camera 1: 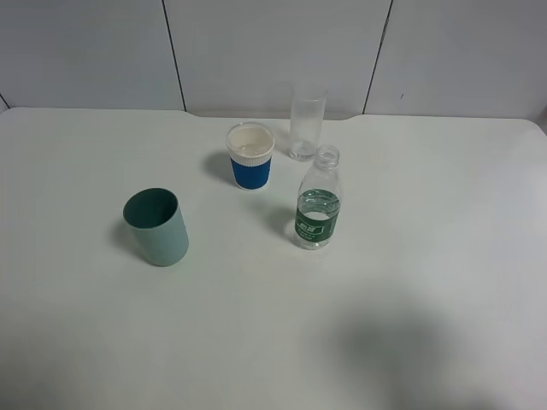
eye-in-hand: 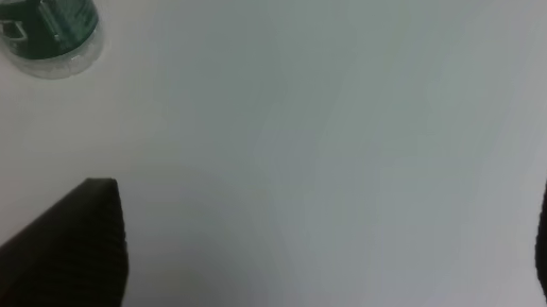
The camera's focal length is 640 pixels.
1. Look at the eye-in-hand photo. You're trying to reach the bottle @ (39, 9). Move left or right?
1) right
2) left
2)
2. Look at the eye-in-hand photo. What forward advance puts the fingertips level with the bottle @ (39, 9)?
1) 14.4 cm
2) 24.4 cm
2)
